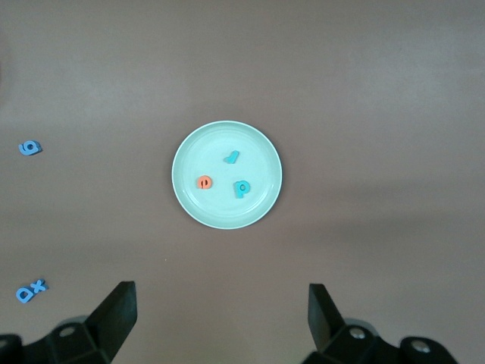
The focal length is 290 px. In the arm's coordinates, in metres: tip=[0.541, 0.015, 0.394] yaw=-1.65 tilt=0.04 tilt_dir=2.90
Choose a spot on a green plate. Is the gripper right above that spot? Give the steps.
Green plate: pixel (188, 206)
Where the gripper would land: (238, 182)
Gap right in the image: about -0.092 m
Gap up in the image: about -0.042 m
Image right, in the arm's axes = (cos(yaw), sin(yaw)) = (cos(-1.65), sin(-1.65)) = (-0.079, -0.997)
Image up, in the arm's axes = (-sin(yaw), cos(yaw)) = (0.997, -0.079)
Move = gap right * image right + gap up * image up = -0.092 * (-0.079, -0.997) + (-0.042) * (0.997, -0.079) = (-0.035, 0.095) m
New position = tip + move = (0.541, 0.015) + (-0.035, 0.095) = (0.506, 0.110) m
Length of the move = sqrt((-0.035)^2 + 0.095^2) = 0.101 m
Lined up (within 0.02 m)? 0.101 >= 0.02, so no
